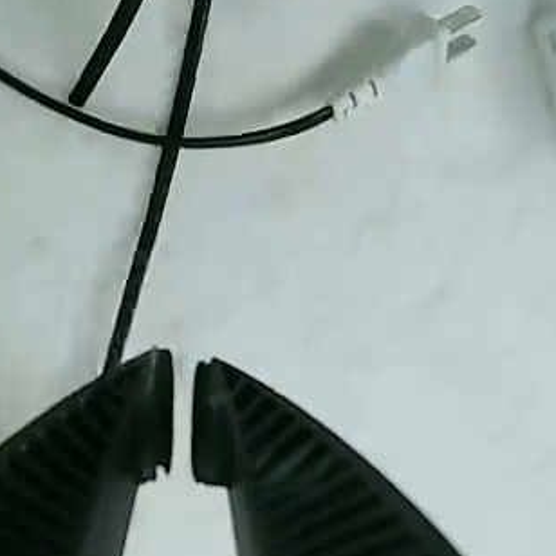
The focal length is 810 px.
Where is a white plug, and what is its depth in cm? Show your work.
Location: (435, 40)
Edge pixels: (358, 111), (471, 8)
Apparent span = √((471 − 358)² + (111 − 8)²) = 153 px
True span ≈ 4.8 cm
Depth = focal length × true span / apparent span = 810 × 4.8 / 153 = 25.4 cm
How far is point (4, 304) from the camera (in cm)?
24.3
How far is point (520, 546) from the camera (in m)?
0.288
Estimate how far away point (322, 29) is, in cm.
24.7
